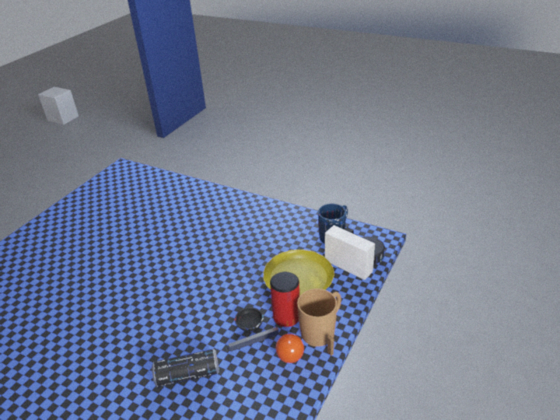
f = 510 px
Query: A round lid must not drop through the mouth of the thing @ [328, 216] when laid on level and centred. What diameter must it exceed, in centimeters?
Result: 7.0
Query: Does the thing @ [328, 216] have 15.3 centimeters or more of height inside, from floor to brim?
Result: No
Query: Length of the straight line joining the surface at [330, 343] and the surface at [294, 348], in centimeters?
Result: 8.1
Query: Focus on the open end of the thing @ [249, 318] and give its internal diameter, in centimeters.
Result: 6.2
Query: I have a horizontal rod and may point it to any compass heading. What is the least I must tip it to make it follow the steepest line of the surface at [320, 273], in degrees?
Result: 0
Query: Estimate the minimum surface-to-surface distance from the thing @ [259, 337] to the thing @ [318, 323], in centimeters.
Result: 4.8
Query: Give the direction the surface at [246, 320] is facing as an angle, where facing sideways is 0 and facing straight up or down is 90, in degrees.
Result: 90
